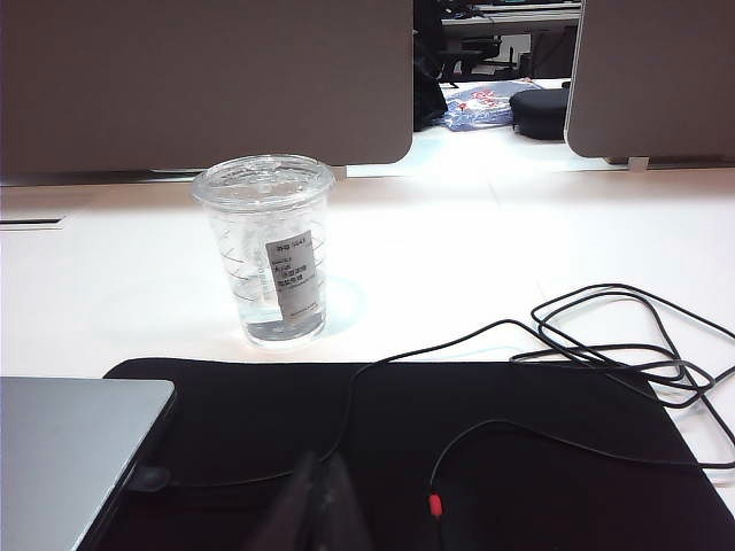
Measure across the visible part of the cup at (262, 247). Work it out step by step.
True span ≈ 13.7 cm
Endpoints: (262, 155), (262, 344)
Span in the image = 344 - 155 = 189 px
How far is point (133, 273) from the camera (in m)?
0.502
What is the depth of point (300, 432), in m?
0.302
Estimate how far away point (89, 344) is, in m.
0.400
